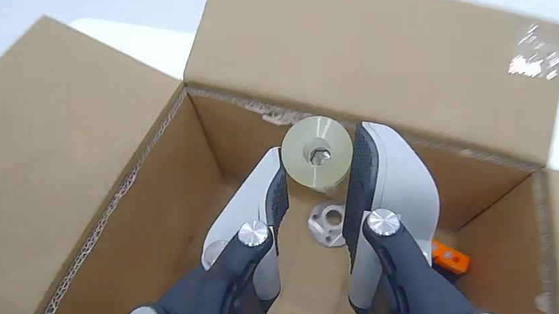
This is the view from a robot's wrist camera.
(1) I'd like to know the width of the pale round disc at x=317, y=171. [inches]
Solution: About 1.1 in
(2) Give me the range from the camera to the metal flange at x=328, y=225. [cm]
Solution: About 36.4 cm
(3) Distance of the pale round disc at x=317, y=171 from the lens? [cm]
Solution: About 12.1 cm
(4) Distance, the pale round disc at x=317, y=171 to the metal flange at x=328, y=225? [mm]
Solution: About 261 mm
